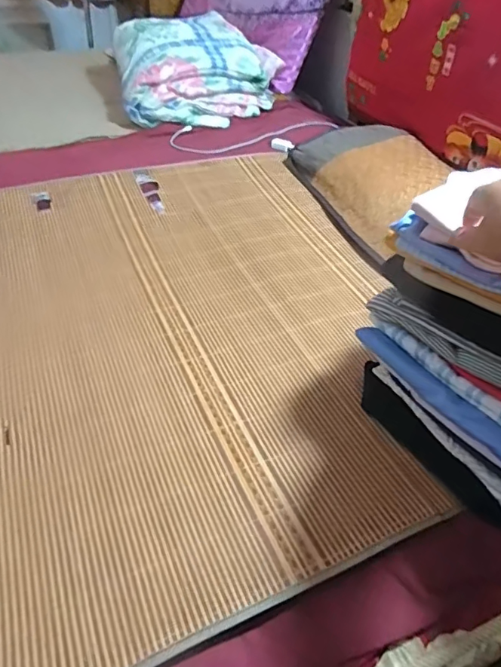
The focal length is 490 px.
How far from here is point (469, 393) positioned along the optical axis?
0.532 m

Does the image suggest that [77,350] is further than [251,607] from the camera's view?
Yes

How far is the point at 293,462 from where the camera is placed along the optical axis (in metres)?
0.594

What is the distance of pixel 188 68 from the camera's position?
131.2 cm

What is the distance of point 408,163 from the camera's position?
1047mm

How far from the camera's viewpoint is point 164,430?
2.077 feet

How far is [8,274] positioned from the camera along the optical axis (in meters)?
0.882

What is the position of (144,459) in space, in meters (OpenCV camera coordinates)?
(-0.127, 0.152, 0.600)

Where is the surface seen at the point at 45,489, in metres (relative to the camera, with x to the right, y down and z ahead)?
(-0.231, 0.177, 0.568)

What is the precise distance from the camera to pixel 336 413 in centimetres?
65.0

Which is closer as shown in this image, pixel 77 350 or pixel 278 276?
pixel 77 350

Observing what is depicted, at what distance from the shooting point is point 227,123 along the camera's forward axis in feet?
4.635

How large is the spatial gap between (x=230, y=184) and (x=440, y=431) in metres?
0.770

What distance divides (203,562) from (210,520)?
1.93 inches

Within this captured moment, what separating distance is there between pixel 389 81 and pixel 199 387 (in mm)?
970

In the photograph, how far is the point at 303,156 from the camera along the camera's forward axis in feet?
3.831

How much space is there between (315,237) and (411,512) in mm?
607

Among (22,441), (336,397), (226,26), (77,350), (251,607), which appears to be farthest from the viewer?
(226,26)

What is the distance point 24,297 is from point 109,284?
13.8 centimetres

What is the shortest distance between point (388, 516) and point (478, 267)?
28.1cm

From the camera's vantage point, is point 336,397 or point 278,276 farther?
point 278,276

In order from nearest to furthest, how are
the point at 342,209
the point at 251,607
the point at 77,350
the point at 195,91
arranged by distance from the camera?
1. the point at 251,607
2. the point at 77,350
3. the point at 342,209
4. the point at 195,91

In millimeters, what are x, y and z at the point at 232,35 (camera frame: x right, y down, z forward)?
(-52, -875, 1454)
